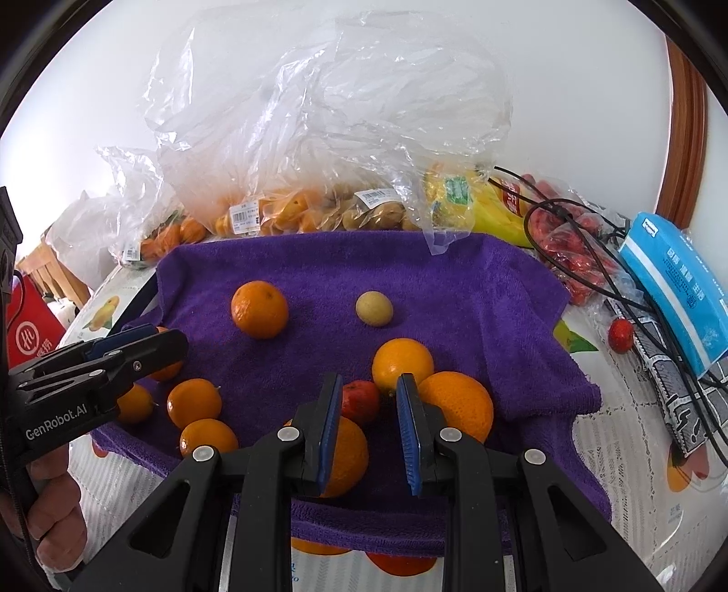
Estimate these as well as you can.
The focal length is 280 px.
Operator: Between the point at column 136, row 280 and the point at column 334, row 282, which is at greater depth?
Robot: the point at column 136, row 280
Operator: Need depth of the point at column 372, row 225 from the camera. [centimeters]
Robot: 26.2 centimetres
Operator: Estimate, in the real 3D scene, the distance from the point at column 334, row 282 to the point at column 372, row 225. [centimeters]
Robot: 7.3 centimetres
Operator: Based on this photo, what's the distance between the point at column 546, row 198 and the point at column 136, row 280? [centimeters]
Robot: 52.6 centimetres
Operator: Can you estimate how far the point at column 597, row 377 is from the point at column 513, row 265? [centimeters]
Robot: 10.2 centimetres
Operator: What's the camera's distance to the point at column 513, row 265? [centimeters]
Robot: 17.8 centimetres
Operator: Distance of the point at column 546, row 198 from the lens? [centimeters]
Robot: 24.5 centimetres
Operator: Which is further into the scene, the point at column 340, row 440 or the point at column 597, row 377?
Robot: the point at column 597, row 377
